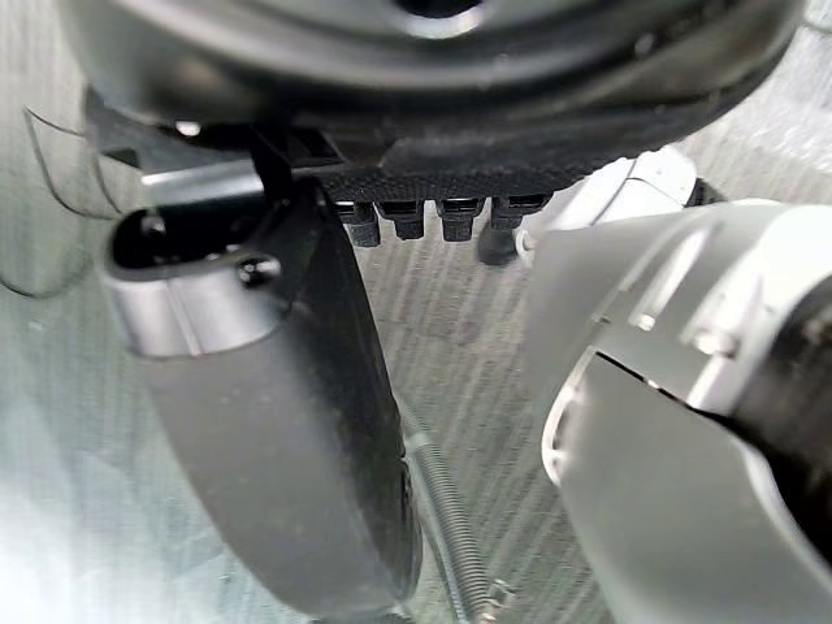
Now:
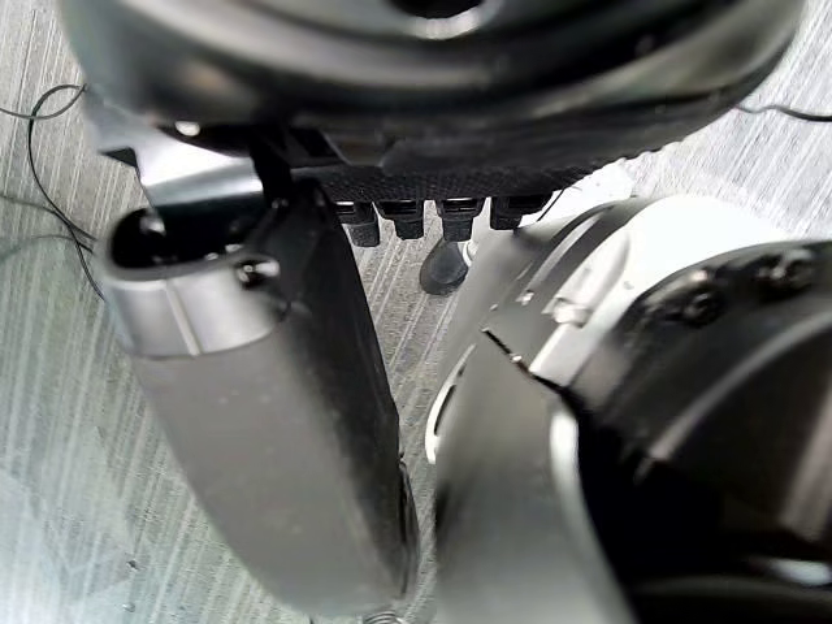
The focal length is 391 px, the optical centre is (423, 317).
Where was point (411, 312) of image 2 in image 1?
[470, 289]
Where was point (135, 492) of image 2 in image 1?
hidden
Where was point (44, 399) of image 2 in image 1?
[136, 396]
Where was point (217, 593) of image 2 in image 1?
hidden
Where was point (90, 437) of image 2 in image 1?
hidden
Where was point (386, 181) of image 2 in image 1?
on the gripper
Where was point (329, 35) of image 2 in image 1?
on the gripper
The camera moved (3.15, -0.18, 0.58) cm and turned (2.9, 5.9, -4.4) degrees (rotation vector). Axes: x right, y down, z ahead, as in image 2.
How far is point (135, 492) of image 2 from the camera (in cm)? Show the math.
In image 1: hidden, so can't triangulate
Depth ≈ 78.9 cm
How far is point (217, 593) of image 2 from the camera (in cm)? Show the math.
In image 1: hidden, so can't triangulate
Depth ≈ 79.6 cm
